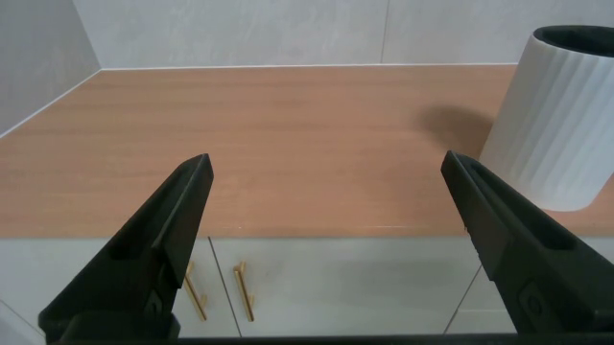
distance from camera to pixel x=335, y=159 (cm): 50.6
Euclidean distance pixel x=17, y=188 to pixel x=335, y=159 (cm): 49.9
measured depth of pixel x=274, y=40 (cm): 79.8
